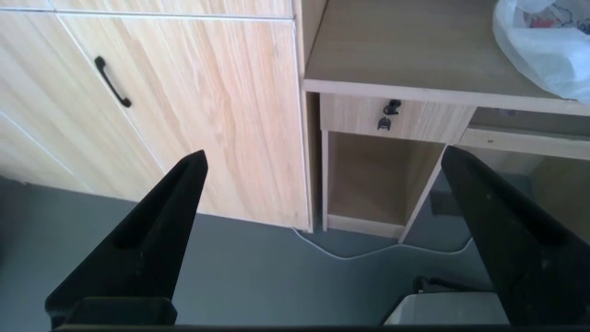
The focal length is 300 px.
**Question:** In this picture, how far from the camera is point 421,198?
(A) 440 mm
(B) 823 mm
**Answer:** (B) 823 mm

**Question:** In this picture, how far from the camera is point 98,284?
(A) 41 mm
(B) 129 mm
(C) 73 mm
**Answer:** (C) 73 mm

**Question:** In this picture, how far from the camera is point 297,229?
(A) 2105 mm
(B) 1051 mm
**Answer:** (B) 1051 mm

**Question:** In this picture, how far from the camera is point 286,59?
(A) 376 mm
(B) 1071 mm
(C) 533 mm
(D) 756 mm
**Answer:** (C) 533 mm

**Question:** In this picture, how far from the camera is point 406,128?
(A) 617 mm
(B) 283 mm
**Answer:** (A) 617 mm

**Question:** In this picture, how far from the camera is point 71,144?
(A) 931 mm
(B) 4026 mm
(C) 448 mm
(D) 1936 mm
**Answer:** (A) 931 mm

